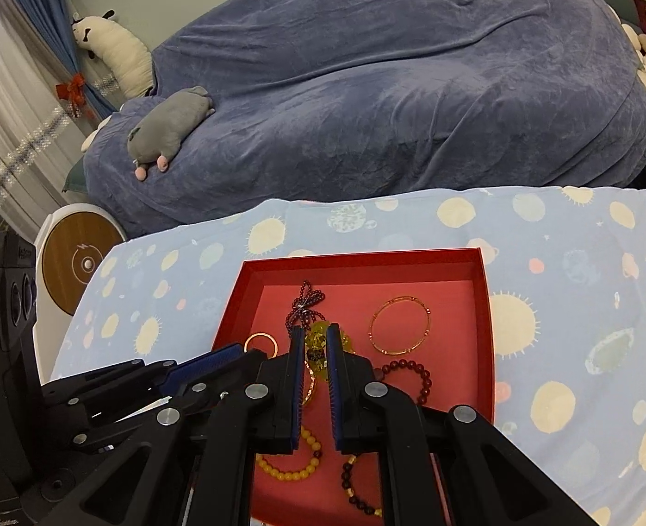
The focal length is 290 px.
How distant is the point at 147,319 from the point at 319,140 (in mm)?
601

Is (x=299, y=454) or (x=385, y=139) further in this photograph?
(x=385, y=139)

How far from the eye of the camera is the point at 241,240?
0.412m

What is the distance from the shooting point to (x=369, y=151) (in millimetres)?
715

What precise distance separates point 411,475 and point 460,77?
0.892 m

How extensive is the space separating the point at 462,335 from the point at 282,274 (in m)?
0.195

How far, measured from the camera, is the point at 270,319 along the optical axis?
309 millimetres

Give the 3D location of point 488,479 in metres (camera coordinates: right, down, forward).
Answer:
(0.038, 0.048, 0.042)

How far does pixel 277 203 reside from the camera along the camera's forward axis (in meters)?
0.427

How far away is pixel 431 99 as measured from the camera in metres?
0.611

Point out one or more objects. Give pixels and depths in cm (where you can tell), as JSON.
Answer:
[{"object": "dark bead necklace", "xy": [305, 301]}, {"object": "red tray", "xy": [360, 260], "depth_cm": 26.8}, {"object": "thin gold bangle", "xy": [400, 326]}, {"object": "gold ring", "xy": [261, 345]}, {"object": "yellow bead bracelet", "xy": [321, 342]}, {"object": "dark bead bracelet", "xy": [355, 490]}]

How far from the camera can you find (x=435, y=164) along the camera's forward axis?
2.325 feet

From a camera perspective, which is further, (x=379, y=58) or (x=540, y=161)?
(x=379, y=58)

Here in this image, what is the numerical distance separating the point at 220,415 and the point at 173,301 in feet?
1.221

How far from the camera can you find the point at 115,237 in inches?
41.17

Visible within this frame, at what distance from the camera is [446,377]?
0.214 metres

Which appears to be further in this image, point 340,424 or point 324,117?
point 324,117

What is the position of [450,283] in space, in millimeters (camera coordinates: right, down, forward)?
(125, 20, 262)
